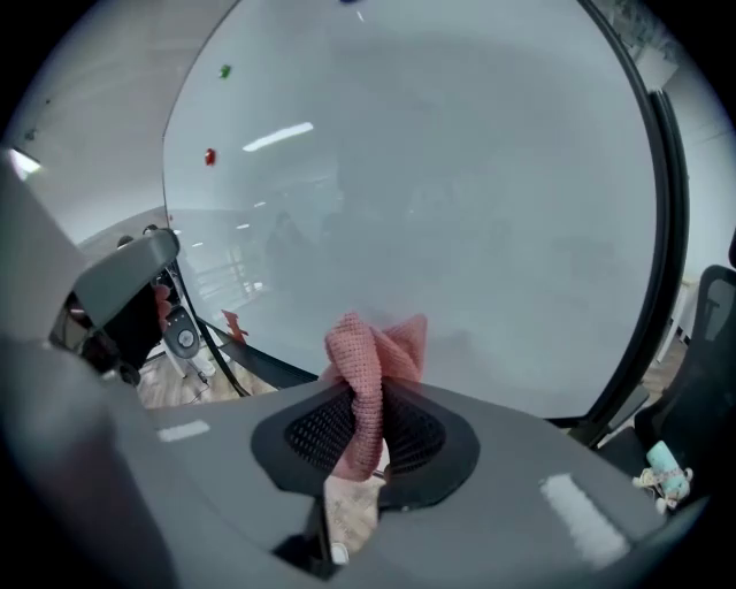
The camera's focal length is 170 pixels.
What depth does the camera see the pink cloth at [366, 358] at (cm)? 9.5 cm
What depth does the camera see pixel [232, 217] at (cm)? 22.3 cm
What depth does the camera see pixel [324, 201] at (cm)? 15.0 cm
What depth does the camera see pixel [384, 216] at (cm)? 13.4 cm
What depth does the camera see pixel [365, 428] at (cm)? 8.7 cm
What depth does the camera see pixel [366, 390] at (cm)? 8.9 cm
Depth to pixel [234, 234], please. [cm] 23.7 cm
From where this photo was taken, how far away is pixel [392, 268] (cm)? 15.0 cm
